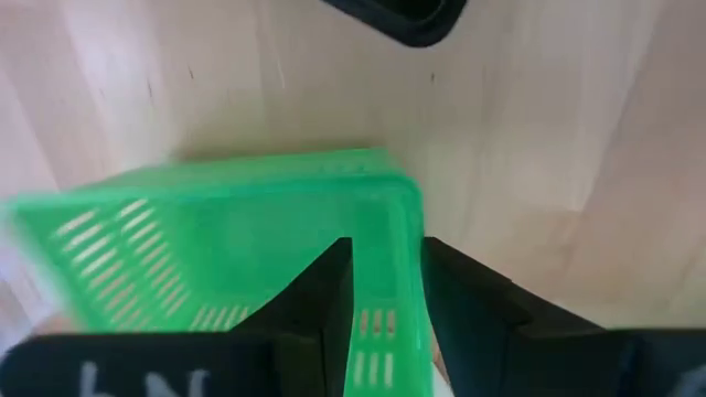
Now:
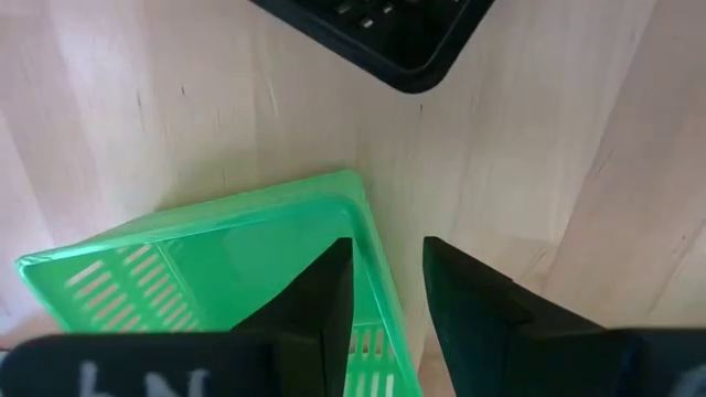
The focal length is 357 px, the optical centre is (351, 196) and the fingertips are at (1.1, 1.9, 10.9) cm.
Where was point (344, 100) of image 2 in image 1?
[352, 67]
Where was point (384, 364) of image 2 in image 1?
[397, 344]
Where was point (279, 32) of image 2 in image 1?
out of view
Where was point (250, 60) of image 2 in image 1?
[254, 27]
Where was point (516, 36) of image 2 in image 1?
out of view
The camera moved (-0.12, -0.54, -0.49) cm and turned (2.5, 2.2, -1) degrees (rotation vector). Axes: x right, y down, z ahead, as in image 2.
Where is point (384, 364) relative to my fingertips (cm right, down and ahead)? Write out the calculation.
Same point in image 1: (397, 344)
Lens distortion: small
Corrected for the turn = (397, 344) rotated by (-2.5, -2.2, 1) degrees = (381, 363)
Disparity in x = 381 - 384 = -3 px, too small to triangulate
Depth ≈ 18.2 cm
Right of the camera = (x - centre x) × depth / focal length = (384 - 351) × 18.2 / 357 = 1.7 cm
Down from the camera = (y - centre y) × depth / focal length = (364 - 196) × 18.2 / 357 = 8.6 cm
From the fingertips = (right, down, depth) - fingertips = (1.7, 8.6, 18.2) - (1.1, 1.9, 10.9) = (0.6, 6.7, 7.3) cm
Would the fingertips close on that exact spot? no
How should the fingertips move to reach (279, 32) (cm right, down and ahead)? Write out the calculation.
Same point in image 1: out of view, so can't triangulate
Depth ≈ 13.9 cm
Right of the camera = (x - centre x) × depth / focal length = (279 - 351) × 13.9 / 357 = -2.8 cm
Down from the camera = (y - centre y) × depth / focal length = (32 - 196) × 13.9 / 357 = -6.4 cm
From the fingertips = (right, down, depth) - fingertips = (-2.8, -6.4, 13.9) - (1.1, 1.9, 10.9) = (-3.9, -8.3, 3.0) cm
Would the fingertips close on that exact spot? no
